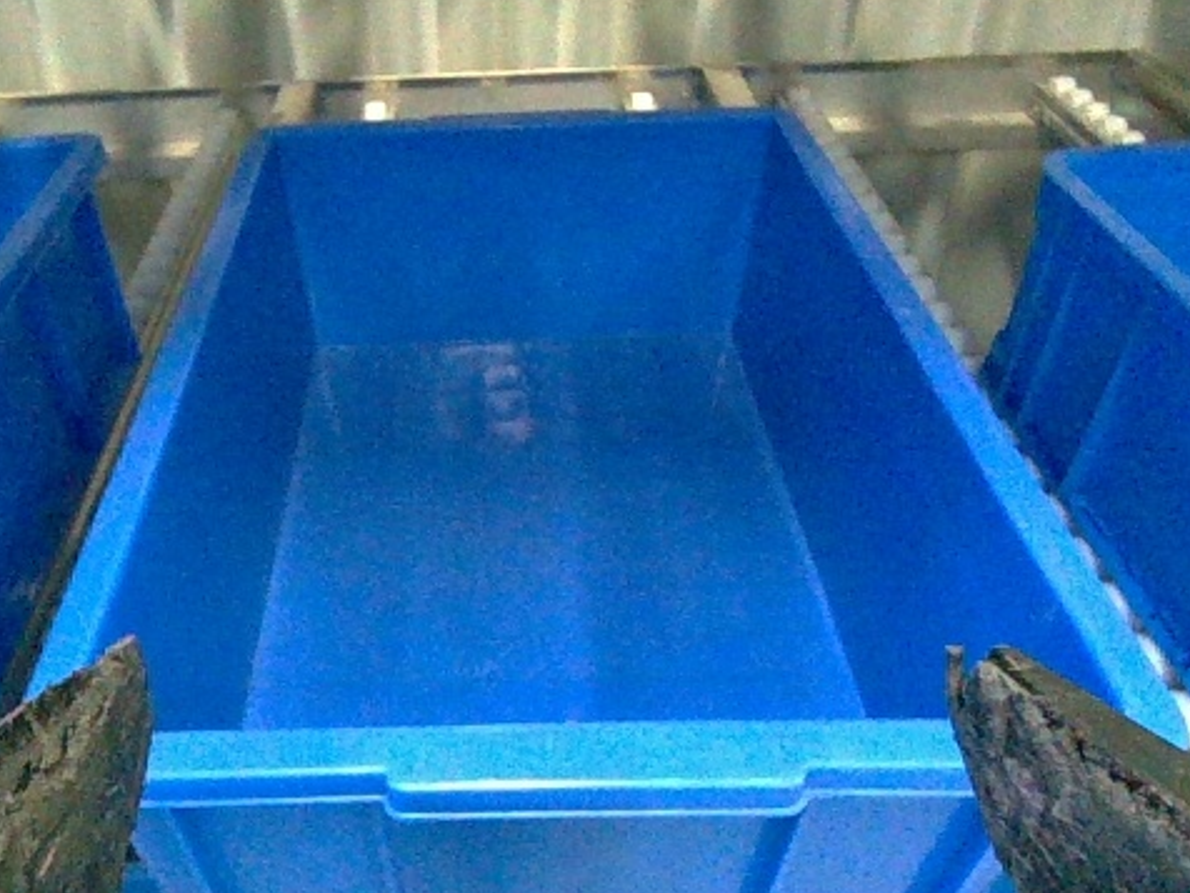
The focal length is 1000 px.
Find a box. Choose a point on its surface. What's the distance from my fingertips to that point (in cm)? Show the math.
Where the fingertips would meet: pixel (542, 683), depth ≈ 10.0 cm
Box: pixel (601, 794), depth ≈ 29.6 cm
Ahead = object depth - fingertip depth = 29.6 - 10.0 = 19.6 cm
Right of the fingertips ≈ 3.3 cm
Down from the fingertips ≈ 7.7 cm
Total distance = sqrt(ahead^2 + right^2 + down^2) = sqrt(19.6^2 + 3.3^2 + 7.7^2) = 21.3 cm
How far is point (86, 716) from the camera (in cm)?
8.8
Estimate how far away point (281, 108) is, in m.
1.097
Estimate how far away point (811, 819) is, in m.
0.330
